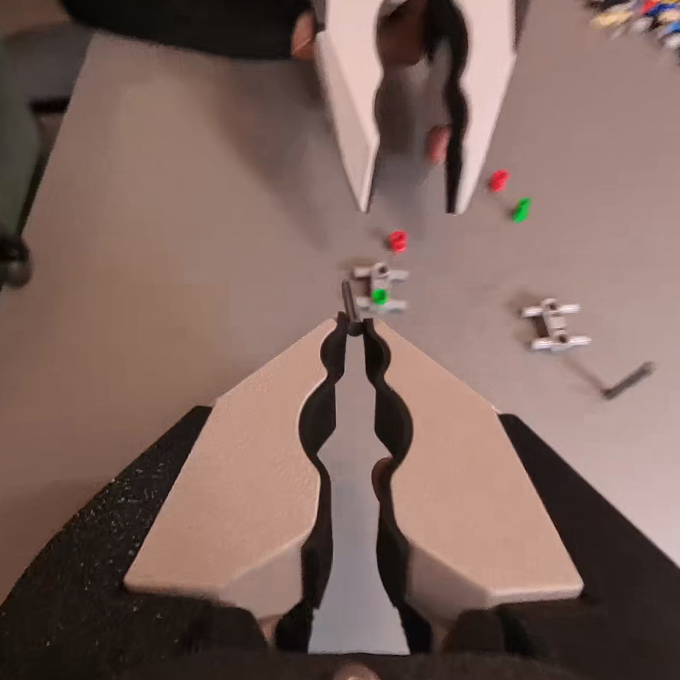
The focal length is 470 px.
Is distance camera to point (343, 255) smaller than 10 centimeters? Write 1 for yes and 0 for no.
0
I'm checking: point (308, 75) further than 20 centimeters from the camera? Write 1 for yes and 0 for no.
1
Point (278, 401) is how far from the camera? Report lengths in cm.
approx. 9.8 centimeters
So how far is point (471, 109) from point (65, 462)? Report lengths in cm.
approx. 21.6 centimeters
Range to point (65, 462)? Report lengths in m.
approx. 0.193 meters
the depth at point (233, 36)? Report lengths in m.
approx. 0.292 meters
